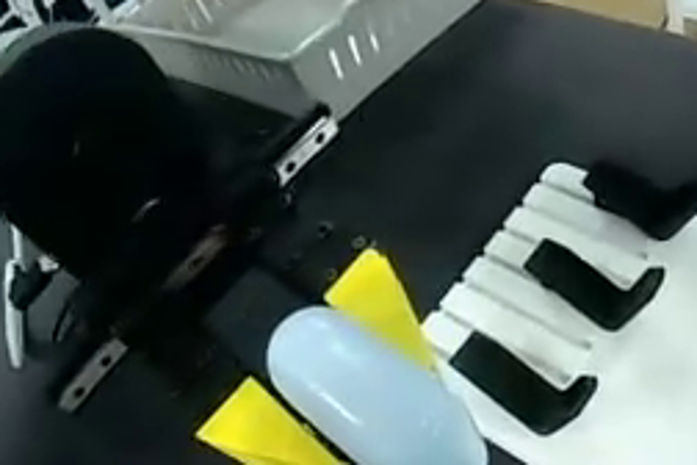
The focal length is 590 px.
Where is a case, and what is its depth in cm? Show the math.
Position in the image: (380, 413)
Edges: (341, 453), (414, 363)
Span in the image = sqrt((414 - 341)**2 + (453 - 363)**2) = 116 px
Physical span ~ 2.3 cm
Depth = focal length * physical span / span in the image = 590 * 2.3 / 116 = 11.7 cm
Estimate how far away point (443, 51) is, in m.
0.45
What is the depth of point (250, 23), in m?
0.63
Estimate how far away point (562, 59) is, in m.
0.40
